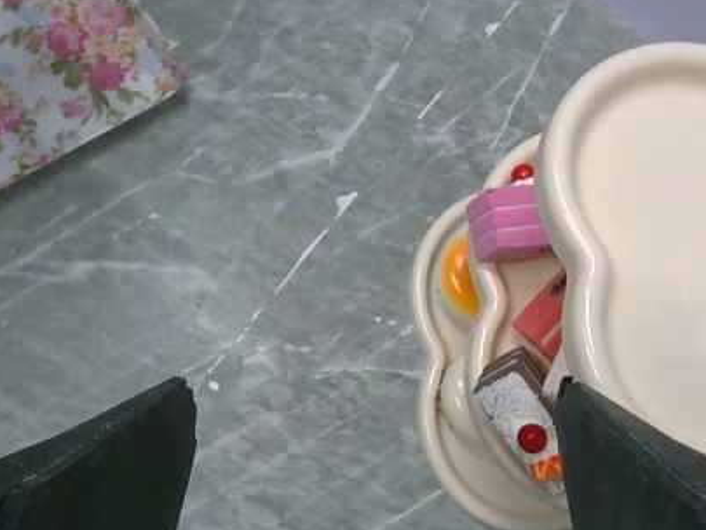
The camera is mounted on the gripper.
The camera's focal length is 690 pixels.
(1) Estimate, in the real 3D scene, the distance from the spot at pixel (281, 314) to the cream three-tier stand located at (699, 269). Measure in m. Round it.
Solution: 0.29 m
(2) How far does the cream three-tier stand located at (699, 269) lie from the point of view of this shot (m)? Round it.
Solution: 0.26 m
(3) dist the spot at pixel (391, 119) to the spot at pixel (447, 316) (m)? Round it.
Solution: 0.16 m
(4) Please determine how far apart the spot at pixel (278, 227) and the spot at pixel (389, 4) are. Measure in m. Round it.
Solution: 0.21 m
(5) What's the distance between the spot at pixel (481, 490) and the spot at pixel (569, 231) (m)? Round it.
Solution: 0.26 m
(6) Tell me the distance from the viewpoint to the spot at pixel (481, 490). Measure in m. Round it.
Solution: 0.45 m
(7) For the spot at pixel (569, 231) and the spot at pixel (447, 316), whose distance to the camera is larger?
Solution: The spot at pixel (447, 316)
